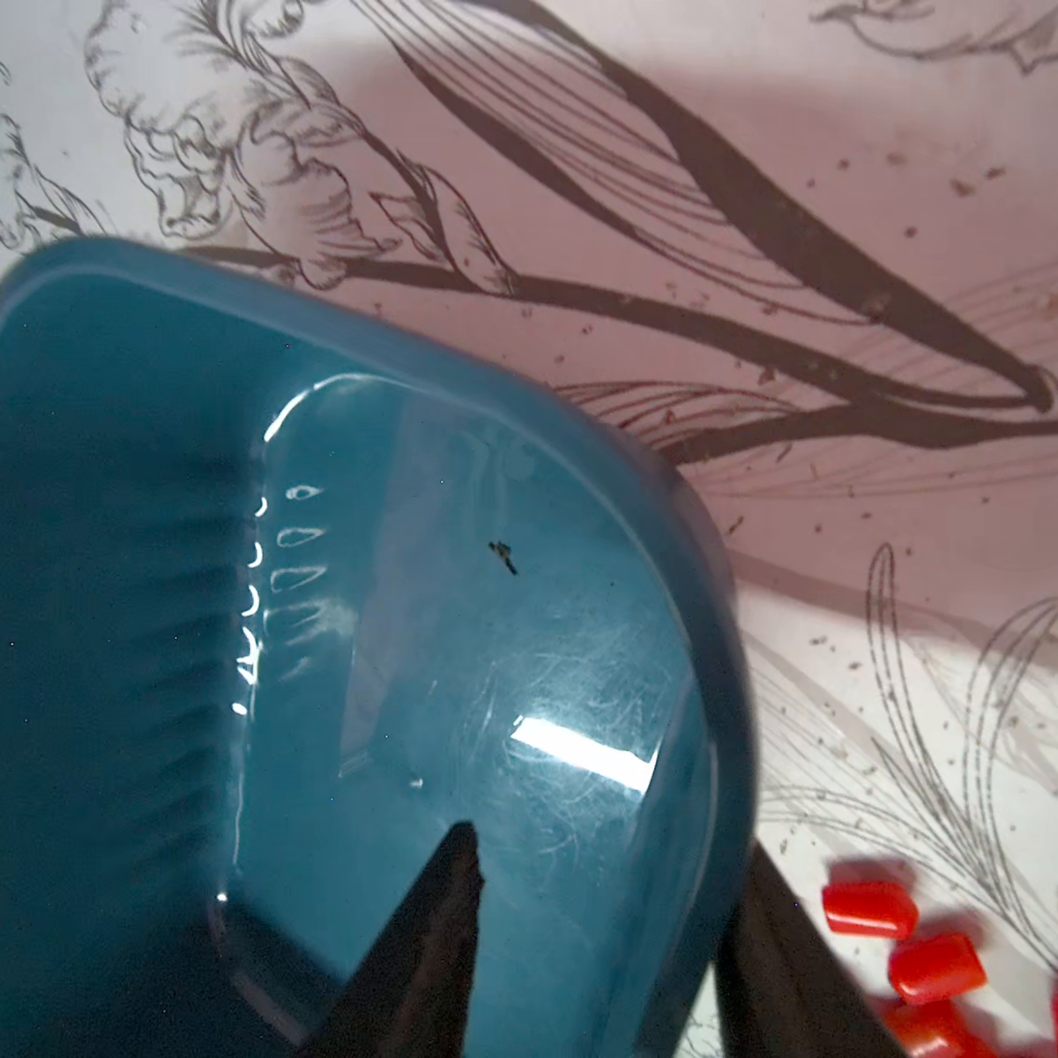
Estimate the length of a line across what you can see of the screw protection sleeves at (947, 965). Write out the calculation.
Real size ≈ 1.8 cm
Edge pixels: (890, 978), (979, 959)
Size in the image = √((979 − 890)² + (978 − 959)²) = 91 px
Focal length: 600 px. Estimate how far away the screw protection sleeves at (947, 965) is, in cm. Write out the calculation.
Distance = focal length × real size ÷ size in the image = 600 × 1.8 ÷ 91 = 11.9 cm
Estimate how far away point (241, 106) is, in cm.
16.4
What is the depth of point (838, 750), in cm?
13.2
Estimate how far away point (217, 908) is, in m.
0.21
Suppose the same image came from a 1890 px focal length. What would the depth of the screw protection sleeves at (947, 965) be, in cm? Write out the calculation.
Distance = focal length × real size ÷ size in the image = 1890 × 1.8 ÷ 91 = 37.4 cm
